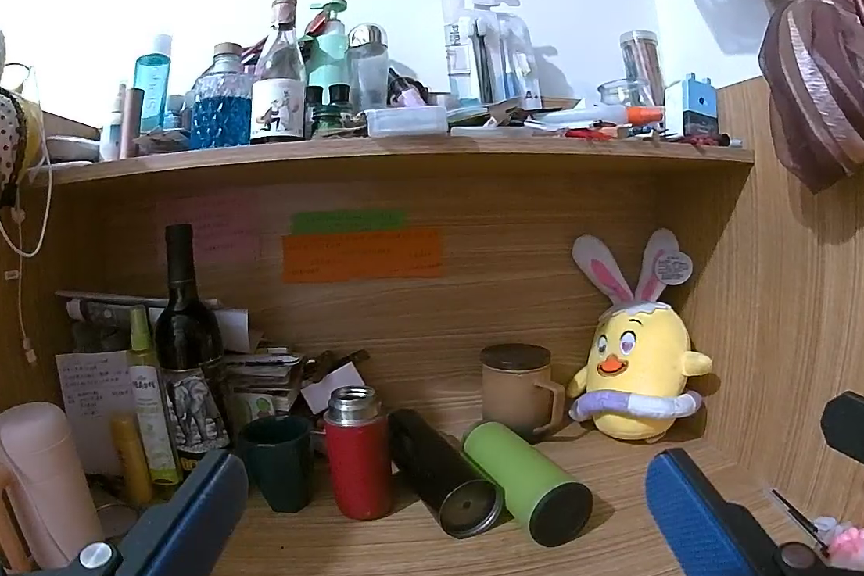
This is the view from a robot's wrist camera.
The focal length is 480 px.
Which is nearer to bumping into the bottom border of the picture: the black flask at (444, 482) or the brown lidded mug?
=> the black flask
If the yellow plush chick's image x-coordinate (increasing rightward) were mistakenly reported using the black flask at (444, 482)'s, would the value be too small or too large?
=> too small
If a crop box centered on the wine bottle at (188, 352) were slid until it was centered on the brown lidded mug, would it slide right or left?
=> right
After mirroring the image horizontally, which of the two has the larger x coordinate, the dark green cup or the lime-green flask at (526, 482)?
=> the dark green cup
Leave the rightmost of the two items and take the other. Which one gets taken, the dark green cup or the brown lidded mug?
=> the dark green cup
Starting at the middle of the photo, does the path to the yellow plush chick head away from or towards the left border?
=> away from
